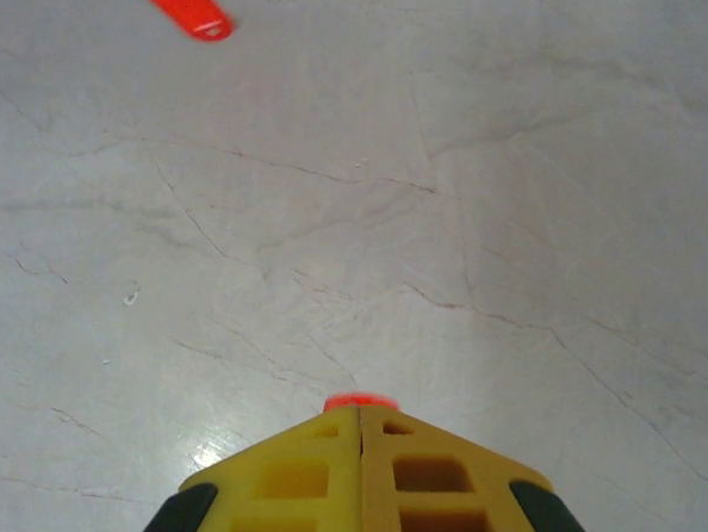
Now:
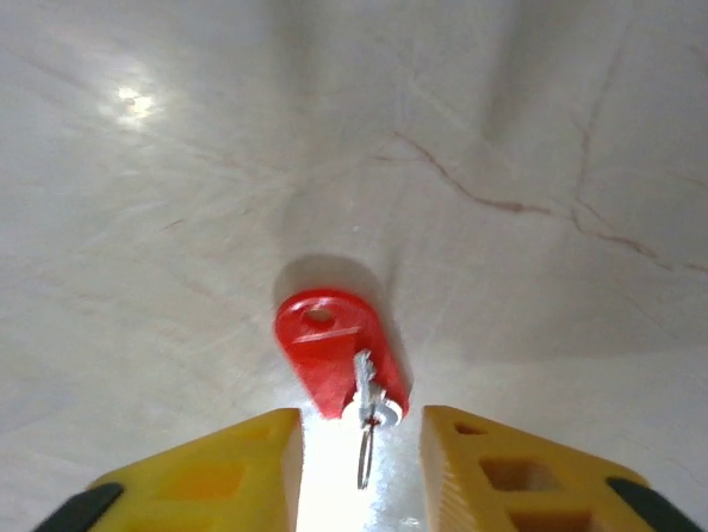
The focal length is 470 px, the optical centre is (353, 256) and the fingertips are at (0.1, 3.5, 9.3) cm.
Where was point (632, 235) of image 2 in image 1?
[499, 313]
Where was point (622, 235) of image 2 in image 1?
[495, 313]
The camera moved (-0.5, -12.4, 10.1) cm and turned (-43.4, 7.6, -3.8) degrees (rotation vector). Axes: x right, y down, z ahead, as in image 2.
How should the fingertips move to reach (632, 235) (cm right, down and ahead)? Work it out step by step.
Match in image 1: (499, 313)
Lens distortion: small
With the camera's turn undone = (499, 313) rotated by (43.4, -7.6, 3.8) degrees = (463, -76)
Parallax in y = -76 - 235 = -311 px
Pixels from centre = -76 - 256 = -332 px
Depth = (focal length · move down - pixels from centre · move ahead) / parallax = (470 · (-12.4) - (-332) · 10.1) / (-311) = (-5828 - (-3353.2)) / (-311) = -2474.8 / (-311) = 8.0 cm
Right of the camera = (x - centre x) · depth / focal length = (632 - 353) · 8.0 / 470 = 4.7 cm
Down from the camera = (y - centre y) · depth / focal length = (235 - 256) · 8.0 / 470 = -0.4 cm
From the fingertips = (right, down, depth) - fingertips = (4.7, -0.4, 8.0) - (0.1, 3.5, 9.3) = (4.6, -3.9, -1.3) cm
Between the fingers? no
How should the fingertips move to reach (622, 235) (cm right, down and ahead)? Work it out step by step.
Match in image 1: (495, 313)
Lens distortion: small
With the camera's turn undone = (495, 313) rotated by (43.4, -7.6, 3.8) degrees = (459, -76)
Parallax in y = -76 - 235 = -311 px
Pixels from centre = -76 - 256 = -332 px
Depth = (focal length · move down - pixels from centre · move ahead) / parallax = (470 · (-12.4) - (-332) · 10.1) / (-311) = (-5828 - (-3353.2)) / (-311) = -2474.8 / (-311) = 8.0 cm
Right of the camera = (x - centre x) · depth / focal length = (622 - 353) · 8.0 / 470 = 4.6 cm
Down from the camera = (y - centre y) · depth / focal length = (235 - 256) · 8.0 / 470 = -0.4 cm
From the fingertips = (right, down, depth) - fingertips = (4.6, -0.4, 8.0) - (0.1, 3.5, 9.3) = (4.5, -3.9, -1.3) cm
Between the fingers? no
